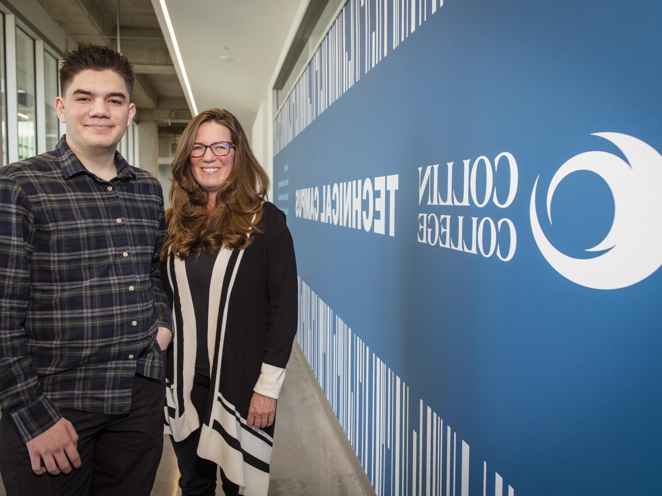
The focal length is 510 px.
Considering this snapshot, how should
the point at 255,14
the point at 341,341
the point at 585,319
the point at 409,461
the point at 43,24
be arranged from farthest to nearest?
the point at 43,24
the point at 255,14
the point at 341,341
the point at 409,461
the point at 585,319

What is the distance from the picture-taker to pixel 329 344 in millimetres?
3459

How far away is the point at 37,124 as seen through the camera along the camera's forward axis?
976 centimetres

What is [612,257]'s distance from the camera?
88 centimetres

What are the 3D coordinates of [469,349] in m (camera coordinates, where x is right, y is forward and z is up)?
(0.38, 1.39, -0.28)

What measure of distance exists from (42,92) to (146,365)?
407 inches

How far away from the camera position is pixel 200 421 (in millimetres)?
1656

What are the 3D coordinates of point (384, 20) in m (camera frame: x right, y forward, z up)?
(0.22, 2.15, 0.96)

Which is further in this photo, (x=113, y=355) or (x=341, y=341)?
(x=341, y=341)

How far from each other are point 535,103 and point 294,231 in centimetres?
439

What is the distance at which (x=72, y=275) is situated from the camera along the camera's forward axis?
4.14 ft

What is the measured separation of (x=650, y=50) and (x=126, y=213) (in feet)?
4.09

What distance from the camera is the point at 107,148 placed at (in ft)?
4.44

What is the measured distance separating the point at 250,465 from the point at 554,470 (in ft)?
3.19

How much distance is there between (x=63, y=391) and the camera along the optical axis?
1255 mm

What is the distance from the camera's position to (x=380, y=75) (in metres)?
2.22

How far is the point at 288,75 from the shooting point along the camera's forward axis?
611 centimetres

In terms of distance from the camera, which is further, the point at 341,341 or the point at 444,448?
the point at 341,341

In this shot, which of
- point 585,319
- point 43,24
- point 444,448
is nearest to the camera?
point 585,319

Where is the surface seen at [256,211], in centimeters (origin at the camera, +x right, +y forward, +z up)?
(-24, 162, 12)

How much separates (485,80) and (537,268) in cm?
52

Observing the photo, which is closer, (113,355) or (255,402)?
(113,355)

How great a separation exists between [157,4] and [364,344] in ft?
18.0
